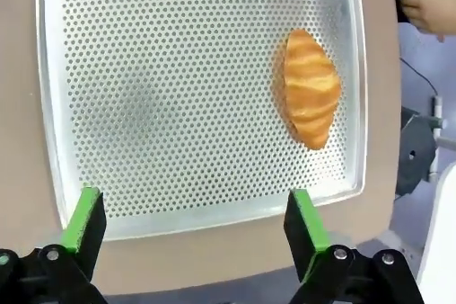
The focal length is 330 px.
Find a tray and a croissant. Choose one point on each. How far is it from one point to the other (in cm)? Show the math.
Tray: pixel (168, 89), depth ≈ 36.3 cm
Croissant: pixel (311, 87), depth ≈ 34.6 cm
Offset across the image ≈ 15.9 cm
Depth offset = 36.3 − 34.6 = 1.7 cm
Straight-line distance = √(offset across the image² + depth offset²) = √(15.9² + 1.7²) = 16.0 cm
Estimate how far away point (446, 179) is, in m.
0.478
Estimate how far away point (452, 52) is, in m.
1.554
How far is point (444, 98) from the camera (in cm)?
156.1
